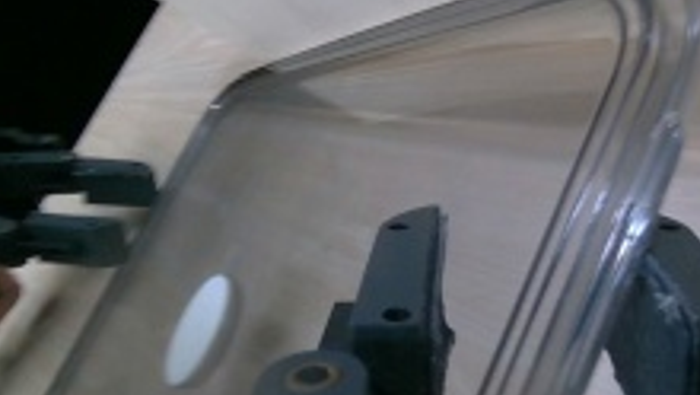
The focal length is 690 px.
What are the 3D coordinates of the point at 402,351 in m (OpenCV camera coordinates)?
(0.006, 0.017, 0.074)

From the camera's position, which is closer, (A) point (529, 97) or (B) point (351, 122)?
(A) point (529, 97)

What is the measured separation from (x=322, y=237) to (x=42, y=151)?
0.666ft

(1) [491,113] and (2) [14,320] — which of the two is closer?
(1) [491,113]

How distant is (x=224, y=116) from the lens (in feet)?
1.168

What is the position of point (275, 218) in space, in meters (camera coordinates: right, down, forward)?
(-0.026, 0.008, 0.266)

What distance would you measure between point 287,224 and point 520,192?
107mm

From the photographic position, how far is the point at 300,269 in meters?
0.237

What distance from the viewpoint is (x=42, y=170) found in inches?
14.08

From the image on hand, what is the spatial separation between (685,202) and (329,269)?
0.122m

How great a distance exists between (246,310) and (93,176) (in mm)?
140

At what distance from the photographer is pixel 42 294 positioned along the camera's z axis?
44.4 cm

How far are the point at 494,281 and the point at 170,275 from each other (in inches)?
7.40

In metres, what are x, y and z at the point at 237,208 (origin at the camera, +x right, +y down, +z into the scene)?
(-0.044, 0.005, 0.294)

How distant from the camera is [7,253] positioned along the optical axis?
1.038 ft

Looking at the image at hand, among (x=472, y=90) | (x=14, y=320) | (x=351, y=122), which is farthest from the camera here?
(x=14, y=320)

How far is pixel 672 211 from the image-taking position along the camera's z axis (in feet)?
0.421

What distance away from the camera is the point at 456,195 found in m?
0.193

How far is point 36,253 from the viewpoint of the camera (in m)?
0.321

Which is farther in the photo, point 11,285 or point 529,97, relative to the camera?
point 11,285

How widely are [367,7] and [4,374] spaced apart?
1.096ft

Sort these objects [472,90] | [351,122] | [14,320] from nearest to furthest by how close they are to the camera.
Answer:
[472,90]
[351,122]
[14,320]

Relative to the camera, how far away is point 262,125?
314 millimetres
